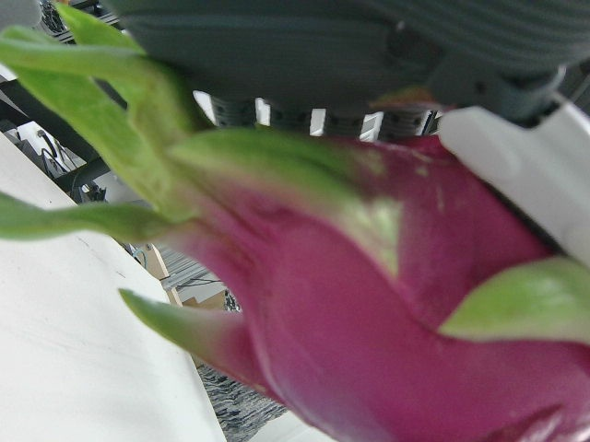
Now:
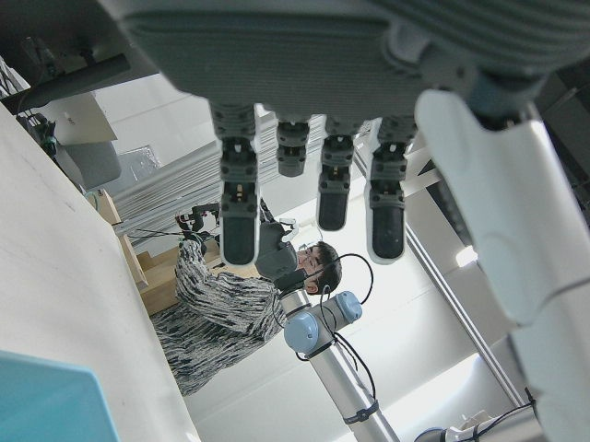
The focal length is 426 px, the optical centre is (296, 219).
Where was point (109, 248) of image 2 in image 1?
hidden
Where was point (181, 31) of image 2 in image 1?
on the gripper
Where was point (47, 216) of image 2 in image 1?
[99, 293]
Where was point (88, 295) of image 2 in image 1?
[139, 367]
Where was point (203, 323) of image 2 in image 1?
hidden
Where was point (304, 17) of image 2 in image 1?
moved
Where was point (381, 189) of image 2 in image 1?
moved
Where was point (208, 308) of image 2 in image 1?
hidden
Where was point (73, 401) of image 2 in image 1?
out of view
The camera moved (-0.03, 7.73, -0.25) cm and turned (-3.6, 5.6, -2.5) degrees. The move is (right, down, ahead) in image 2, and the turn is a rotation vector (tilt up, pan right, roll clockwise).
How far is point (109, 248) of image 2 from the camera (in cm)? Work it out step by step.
Match in image 1: hidden, so can't triangulate
Estimated depth: about 122.4 cm
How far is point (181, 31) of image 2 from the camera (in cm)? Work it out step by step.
Match in image 1: it moves with the camera, so can't triangulate
Estimated depth: about 8.0 cm
